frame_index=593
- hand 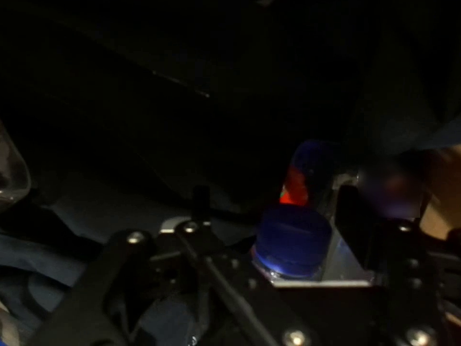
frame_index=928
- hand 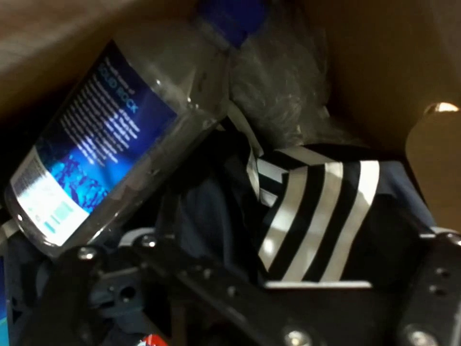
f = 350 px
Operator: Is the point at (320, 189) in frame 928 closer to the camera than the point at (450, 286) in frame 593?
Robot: nope
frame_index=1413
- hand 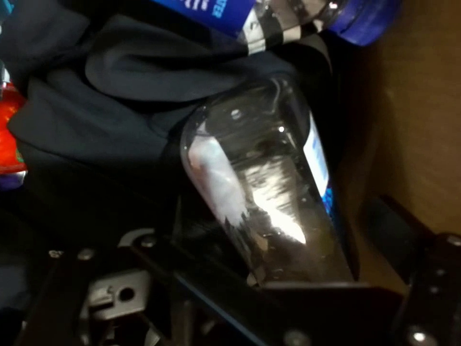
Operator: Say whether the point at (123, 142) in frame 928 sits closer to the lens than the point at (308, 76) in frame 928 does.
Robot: yep
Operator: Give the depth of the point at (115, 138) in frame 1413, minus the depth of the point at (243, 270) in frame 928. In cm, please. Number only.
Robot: -5.9
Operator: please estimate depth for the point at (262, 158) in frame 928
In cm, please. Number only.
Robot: 25.4
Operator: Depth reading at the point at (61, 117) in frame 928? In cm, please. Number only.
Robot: 17.5
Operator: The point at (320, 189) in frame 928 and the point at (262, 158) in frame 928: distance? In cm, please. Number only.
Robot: 7.0
